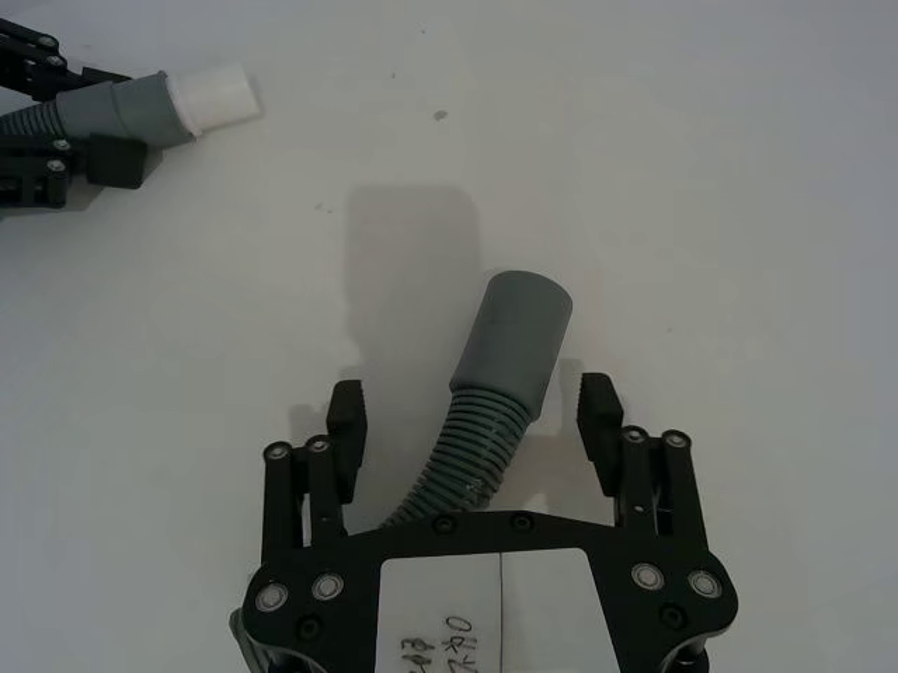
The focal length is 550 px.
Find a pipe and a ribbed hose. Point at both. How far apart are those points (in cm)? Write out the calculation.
Pipe: at (503, 372), depth: about 15.3 cm
Ribbed hose: at (484, 426), depth: about 15.6 cm
Offset in the image plane: about 1.6 cm
Depth offset = 15.6 - 15.3 = 0.3 cm
Distance = sqrt(offset in the image plane^2 + depth offset^2) = sqrt(1.6^2 + 0.3^2) = 1.6 cm
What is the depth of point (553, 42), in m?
0.228
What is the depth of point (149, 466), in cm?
17.8
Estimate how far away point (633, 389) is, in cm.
18.4
